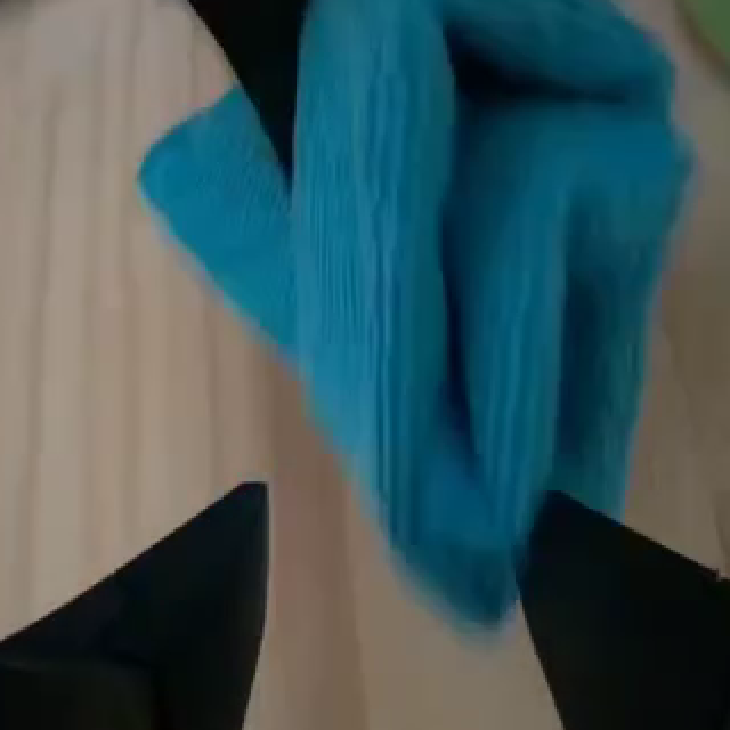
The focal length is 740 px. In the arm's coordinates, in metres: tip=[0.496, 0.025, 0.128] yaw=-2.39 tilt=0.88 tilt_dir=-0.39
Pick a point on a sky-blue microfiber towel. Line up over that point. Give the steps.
Sky-blue microfiber towel: pixel (482, 277)
Spot straight below the gripper: (407, 526)
Error right in the picture ≈ 0.019 m
Error up in the picture ≈ 0.029 m
Picture right, in the arm's axes = (cos(yaw), sin(yaw)) = (cos(-2.39), sin(-2.39)) = (-0.731, -0.683)
Picture up, in the arm's axes = (-sin(yaw), cos(yaw)) = (0.683, -0.731)
Move = error right × picture right + error up × picture up = 0.019 × (-0.731, -0.683) + 0.029 × (0.683, -0.731) = (0.006, -0.034) m
New position = tip + move = (0.496, 0.025) + (0.006, -0.034) = (0.502, -0.009) m
Distance to move = √(0.006² + (-0.034)²) = 0.035 m
Already lined up (within 0.02 m)? 0.035 ≥ 0.02, so no
